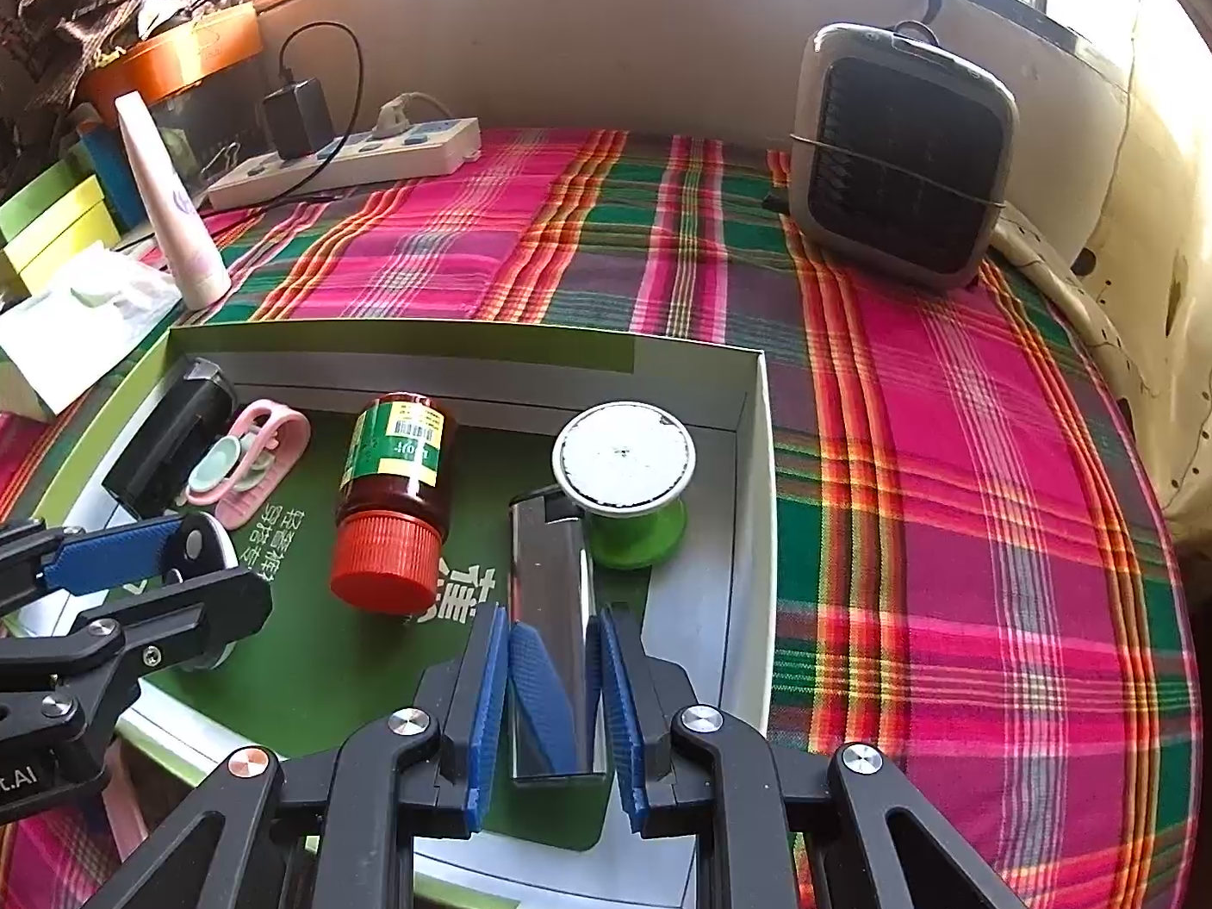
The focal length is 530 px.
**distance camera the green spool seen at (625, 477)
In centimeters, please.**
Approx. 12.1 centimeters.

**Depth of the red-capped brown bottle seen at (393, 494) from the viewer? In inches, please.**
Approx. 5.0 inches.

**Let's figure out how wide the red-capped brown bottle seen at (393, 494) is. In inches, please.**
Approx. 1.1 inches.

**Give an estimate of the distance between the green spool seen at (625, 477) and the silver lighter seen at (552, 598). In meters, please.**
Approx. 0.033 meters.

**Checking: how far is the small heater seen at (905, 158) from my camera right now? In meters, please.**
Approx. 0.174 meters.

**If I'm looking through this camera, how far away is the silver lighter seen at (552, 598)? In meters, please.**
Approx. 0.124 meters.

